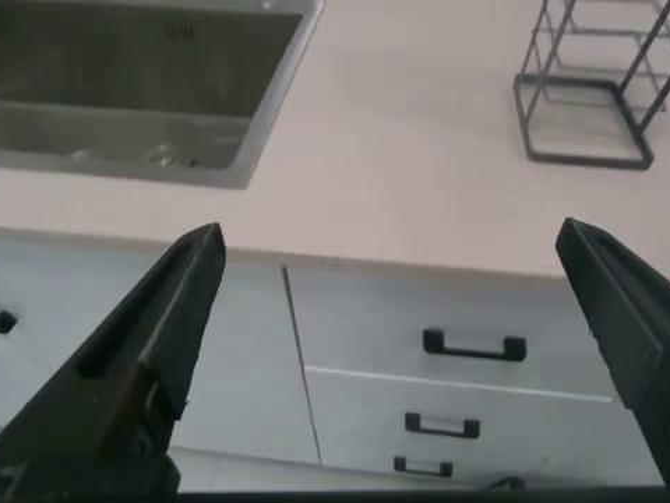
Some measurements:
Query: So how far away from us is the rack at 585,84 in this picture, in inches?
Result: It's 19.1 inches away.
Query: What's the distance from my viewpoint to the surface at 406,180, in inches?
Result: It's 14.9 inches away.
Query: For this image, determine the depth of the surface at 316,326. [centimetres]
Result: It's 43.7 centimetres away.
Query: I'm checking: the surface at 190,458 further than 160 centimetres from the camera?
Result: no
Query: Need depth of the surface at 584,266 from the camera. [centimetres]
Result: 11.3 centimetres from the camera.
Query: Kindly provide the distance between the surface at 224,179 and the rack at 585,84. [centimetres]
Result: About 40.3 centimetres.
